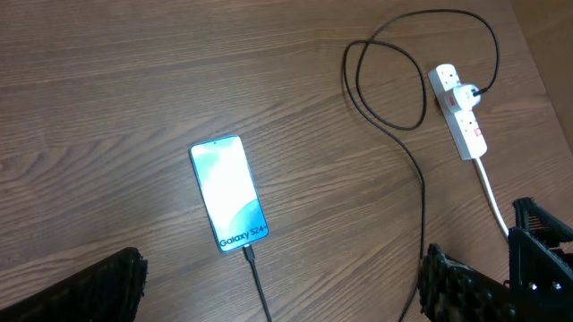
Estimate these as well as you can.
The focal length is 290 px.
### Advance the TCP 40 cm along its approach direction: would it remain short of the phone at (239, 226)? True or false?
False.

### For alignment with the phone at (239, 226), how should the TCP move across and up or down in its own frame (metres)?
You'd move 0.068 m to the left and 0.193 m down.

